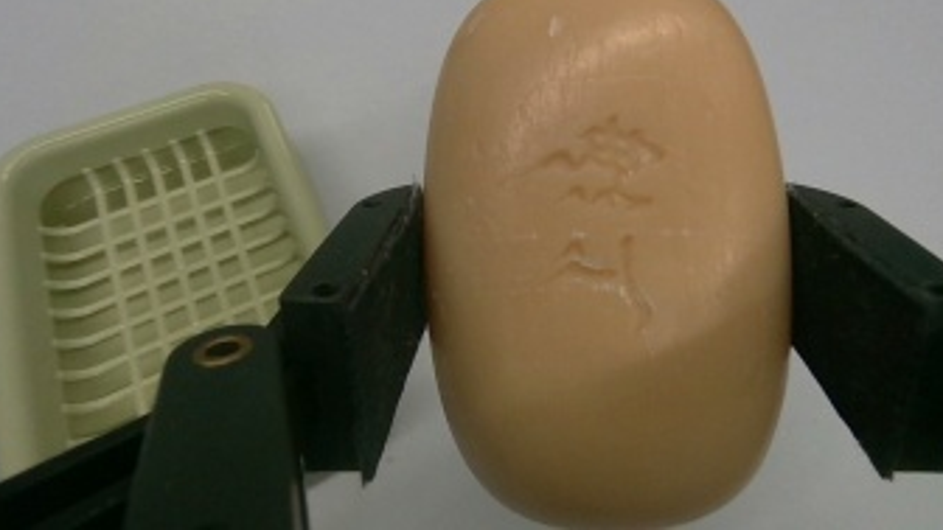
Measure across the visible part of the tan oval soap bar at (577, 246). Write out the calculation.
True span ≈ 5.2 cm
Edges: (426, 253), (785, 238)
Apparent span = sqrt((785 - 426)^2 + (253 - 238)^2) = 359 px
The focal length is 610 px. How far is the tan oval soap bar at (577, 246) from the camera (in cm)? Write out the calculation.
Distance = focal length * true span / apparent span = 610 * 5.2 / 359 = 8.8 cm
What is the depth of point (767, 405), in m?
0.08
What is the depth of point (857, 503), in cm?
17.2
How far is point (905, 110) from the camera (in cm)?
25.3
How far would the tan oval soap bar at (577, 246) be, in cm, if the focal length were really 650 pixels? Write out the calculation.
Distance = focal length * true span / apparent span = 650 * 5.2 / 359 = 9.4 cm
